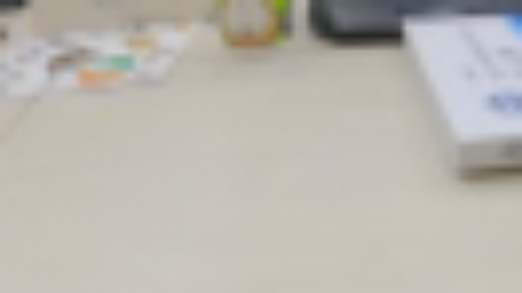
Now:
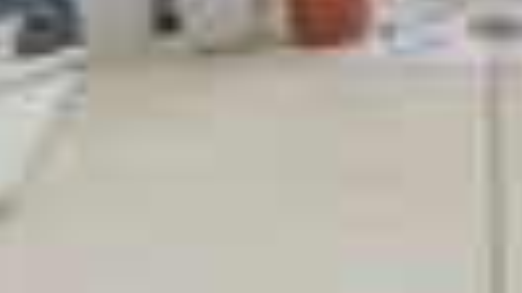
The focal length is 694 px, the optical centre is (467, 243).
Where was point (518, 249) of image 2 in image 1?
out of view
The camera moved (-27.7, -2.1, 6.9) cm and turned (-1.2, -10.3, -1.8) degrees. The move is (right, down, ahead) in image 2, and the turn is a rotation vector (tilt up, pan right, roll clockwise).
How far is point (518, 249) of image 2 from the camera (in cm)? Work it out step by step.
Same point in image 1: out of view, so can't triangulate
Estimated depth ≈ 31.1 cm
